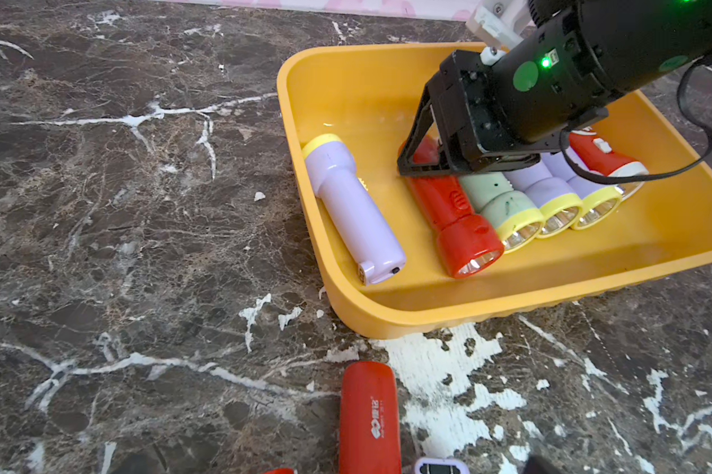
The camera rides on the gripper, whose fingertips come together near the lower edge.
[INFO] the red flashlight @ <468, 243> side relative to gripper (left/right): right
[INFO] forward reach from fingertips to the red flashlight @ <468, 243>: 20.2 cm
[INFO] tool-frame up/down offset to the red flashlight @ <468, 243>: down: 3.4 cm
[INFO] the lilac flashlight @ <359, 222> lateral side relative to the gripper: right
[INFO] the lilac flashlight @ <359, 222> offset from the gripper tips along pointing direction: 21.1 cm
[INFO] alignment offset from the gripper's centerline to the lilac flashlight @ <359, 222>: right: 1.9 cm / down: 2.2 cm
